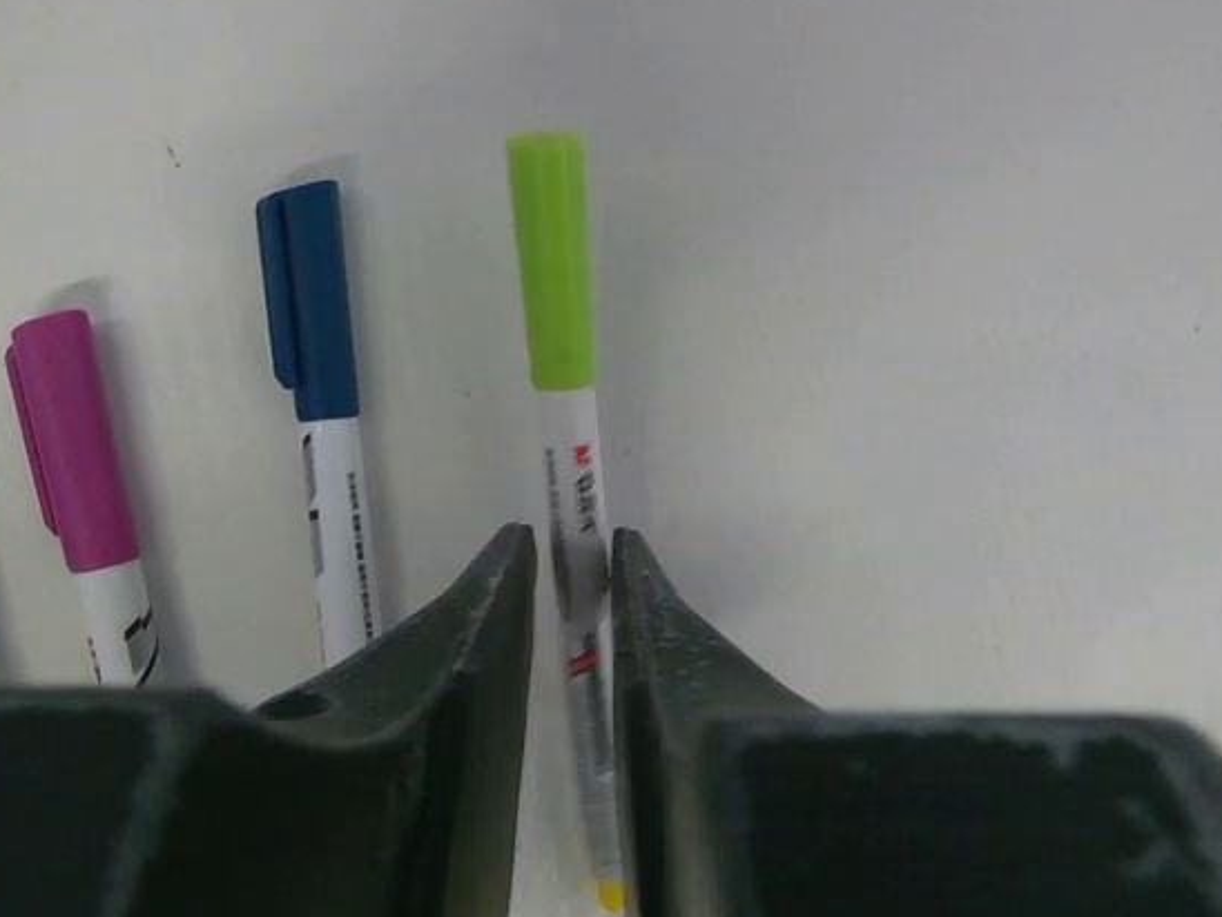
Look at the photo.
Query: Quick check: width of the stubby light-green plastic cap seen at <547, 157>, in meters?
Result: 0.012 m
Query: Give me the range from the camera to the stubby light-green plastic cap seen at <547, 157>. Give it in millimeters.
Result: 154 mm
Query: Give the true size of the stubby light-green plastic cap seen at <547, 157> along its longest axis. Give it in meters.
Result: 0.047 m
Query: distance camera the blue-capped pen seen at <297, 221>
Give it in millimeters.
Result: 147 mm
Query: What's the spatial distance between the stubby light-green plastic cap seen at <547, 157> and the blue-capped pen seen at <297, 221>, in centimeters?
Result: 4.4 cm
